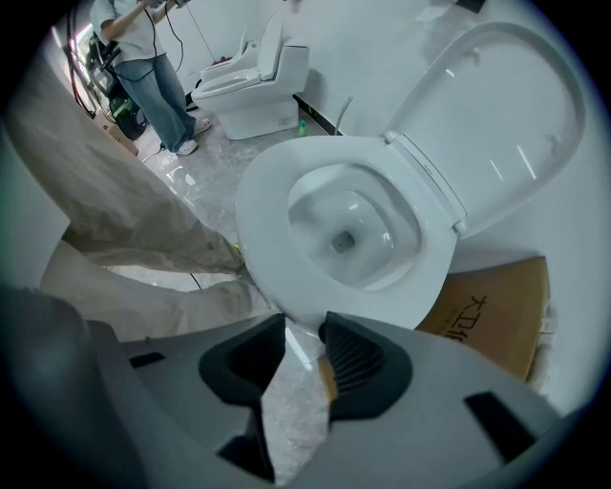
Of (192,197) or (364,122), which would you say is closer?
(364,122)

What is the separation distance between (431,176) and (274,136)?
1.077m

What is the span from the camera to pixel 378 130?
61.3cm

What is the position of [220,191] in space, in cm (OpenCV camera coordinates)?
(-52.3, -31.4, 78.8)

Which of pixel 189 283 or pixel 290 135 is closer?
pixel 189 283

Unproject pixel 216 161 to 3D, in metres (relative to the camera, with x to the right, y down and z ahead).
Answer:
(-0.630, -0.574, 0.853)

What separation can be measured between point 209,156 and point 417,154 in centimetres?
124.1

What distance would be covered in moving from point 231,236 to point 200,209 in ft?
0.983

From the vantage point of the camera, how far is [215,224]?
0.731 m

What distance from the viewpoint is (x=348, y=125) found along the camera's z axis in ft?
2.536

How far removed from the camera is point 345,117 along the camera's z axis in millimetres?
760

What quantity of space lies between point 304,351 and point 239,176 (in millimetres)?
1050

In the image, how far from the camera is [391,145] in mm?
343

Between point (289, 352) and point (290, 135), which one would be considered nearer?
point (289, 352)

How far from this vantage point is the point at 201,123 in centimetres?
91.5

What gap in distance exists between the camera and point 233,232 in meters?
0.723

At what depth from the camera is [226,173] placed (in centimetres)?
82.7

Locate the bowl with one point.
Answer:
[348, 229]
